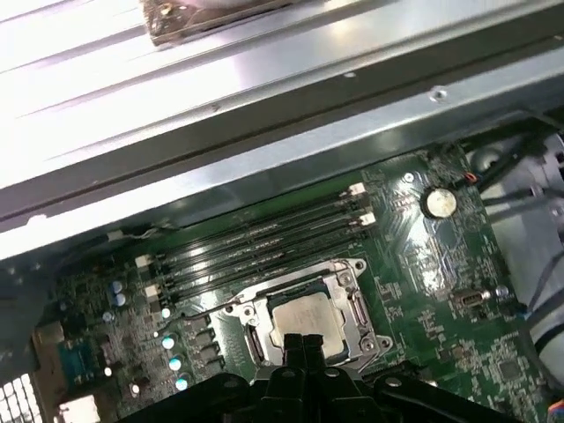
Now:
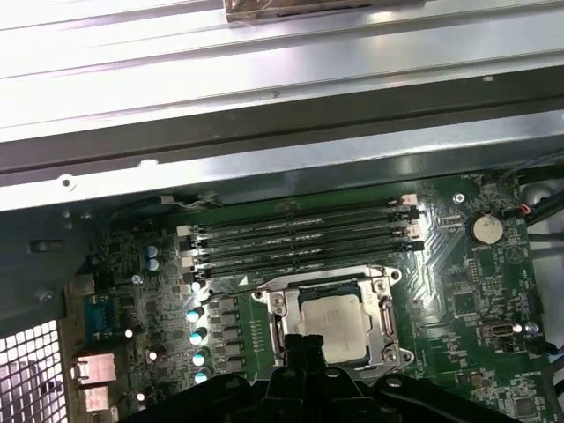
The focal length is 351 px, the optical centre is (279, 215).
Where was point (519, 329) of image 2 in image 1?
[488, 295]
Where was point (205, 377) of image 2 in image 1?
hidden
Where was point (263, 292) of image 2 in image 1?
[234, 305]
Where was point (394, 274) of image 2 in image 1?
[358, 264]
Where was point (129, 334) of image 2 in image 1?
[109, 372]
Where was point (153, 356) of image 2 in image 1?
[136, 389]
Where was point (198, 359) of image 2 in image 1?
[181, 383]
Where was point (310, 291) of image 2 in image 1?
[279, 296]
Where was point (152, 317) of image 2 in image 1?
[130, 351]
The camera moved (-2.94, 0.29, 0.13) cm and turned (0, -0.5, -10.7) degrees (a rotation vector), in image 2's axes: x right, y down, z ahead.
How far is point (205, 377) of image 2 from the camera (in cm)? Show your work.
Same point in image 1: hidden, so can't triangulate
Depth by eye ≈ 23.1 cm
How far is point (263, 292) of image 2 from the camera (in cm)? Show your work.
Same point in image 1: (234, 305)
Lens distortion: small
With the camera's turn undone = (234, 305) rotated by (0, 0.5, 10.7) degrees = (221, 295)
Disparity in x = 221 − 263 = -42 px
Pixels from centre = 221 − 279 = -58 px
Depth = (focal length × move right − pixels from centre × move ahead) ÷ disparity = (351 × (-2.94) − (-58) × 0.13) ÷ (-42) = (-1031.94 − (-7.54)) ÷ (-42) = -1024.4 ÷ (-42) = 24.4 cm
